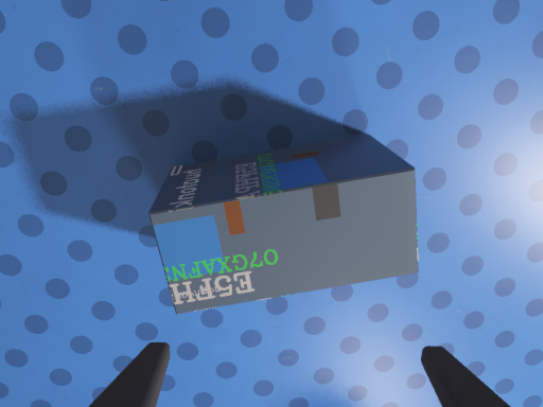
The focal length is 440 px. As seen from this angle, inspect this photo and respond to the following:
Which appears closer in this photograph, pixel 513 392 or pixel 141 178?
pixel 141 178

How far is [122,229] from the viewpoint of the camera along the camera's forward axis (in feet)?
0.91

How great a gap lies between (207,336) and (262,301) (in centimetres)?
4.8

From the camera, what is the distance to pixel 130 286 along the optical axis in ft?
0.96

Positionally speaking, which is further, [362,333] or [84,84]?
[362,333]

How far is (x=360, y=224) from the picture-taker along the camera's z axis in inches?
8.05

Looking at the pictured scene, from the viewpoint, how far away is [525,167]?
284mm

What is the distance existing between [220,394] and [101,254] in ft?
0.46

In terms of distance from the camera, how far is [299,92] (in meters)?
0.26

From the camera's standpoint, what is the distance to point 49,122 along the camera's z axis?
0.829 ft

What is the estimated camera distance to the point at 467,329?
32.6 cm

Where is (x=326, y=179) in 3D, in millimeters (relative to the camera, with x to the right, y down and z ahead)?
(25, -11, 201)

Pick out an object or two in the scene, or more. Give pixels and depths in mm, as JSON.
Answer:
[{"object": "box", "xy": [285, 223], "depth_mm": 202}]

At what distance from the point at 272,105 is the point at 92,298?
17.4cm

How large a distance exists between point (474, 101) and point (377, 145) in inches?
2.98

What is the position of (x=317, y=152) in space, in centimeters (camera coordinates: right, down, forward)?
(2.6, -2.9, 24.7)

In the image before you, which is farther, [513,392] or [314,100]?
[513,392]

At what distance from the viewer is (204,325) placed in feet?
1.01
